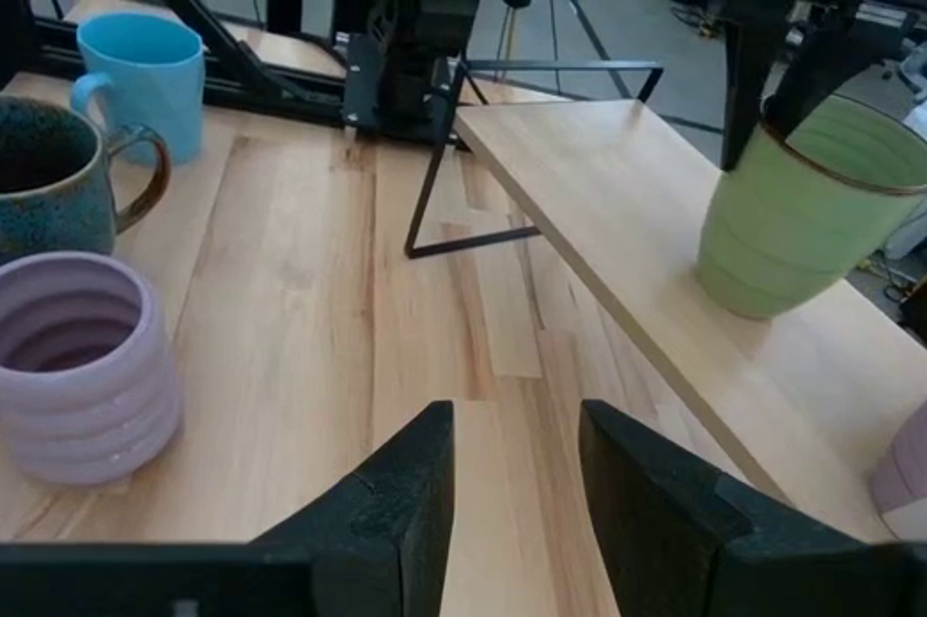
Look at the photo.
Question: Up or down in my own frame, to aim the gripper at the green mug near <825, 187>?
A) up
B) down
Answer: A

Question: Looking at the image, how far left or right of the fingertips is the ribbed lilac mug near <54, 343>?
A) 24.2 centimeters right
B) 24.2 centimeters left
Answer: B

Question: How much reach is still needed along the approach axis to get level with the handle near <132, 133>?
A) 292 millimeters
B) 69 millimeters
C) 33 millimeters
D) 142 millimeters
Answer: A

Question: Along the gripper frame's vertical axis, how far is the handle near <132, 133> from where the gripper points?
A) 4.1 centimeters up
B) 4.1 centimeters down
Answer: A

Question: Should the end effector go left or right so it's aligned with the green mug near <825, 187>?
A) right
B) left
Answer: A

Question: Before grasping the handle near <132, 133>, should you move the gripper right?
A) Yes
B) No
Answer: B

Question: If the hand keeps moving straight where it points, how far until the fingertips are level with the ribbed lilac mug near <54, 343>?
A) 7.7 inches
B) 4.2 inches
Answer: A

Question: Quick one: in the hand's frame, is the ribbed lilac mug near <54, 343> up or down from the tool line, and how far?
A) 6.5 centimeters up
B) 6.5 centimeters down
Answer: B

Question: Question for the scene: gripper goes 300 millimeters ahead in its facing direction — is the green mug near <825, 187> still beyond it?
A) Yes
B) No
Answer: B

